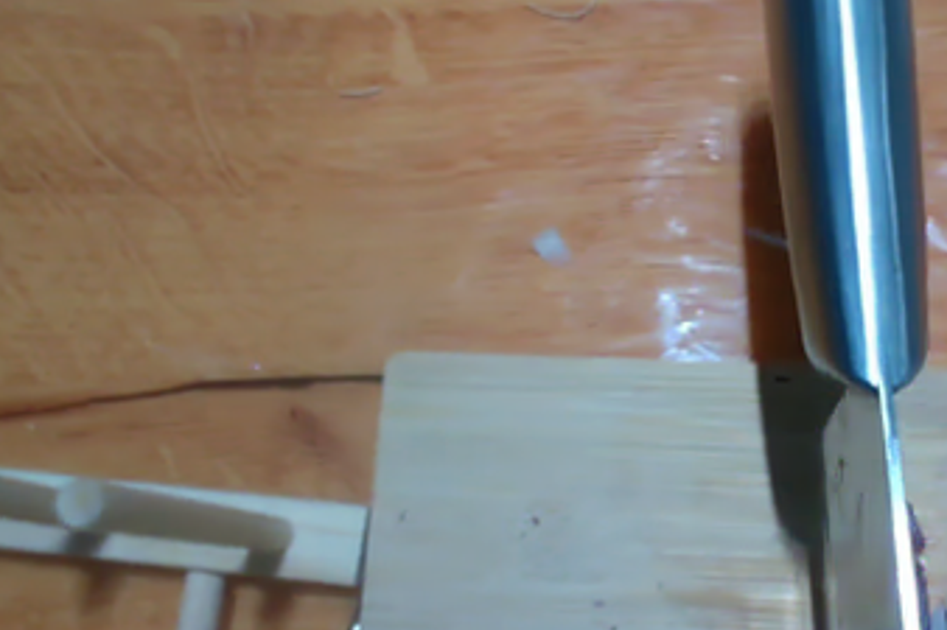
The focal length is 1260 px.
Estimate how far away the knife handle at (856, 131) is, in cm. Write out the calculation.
True span ≈ 2.0 cm
Opposite edges: (778, 137), (917, 128)
Span in pixels = √((917 - 778)² + (137 - 128)²) = 139 px
Distance from the camera = focal length · true span / span in pixels = 1260 · 2.0 / 139 = 18.1 cm
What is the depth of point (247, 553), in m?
0.30
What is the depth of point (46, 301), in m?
0.34
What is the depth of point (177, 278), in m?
0.34
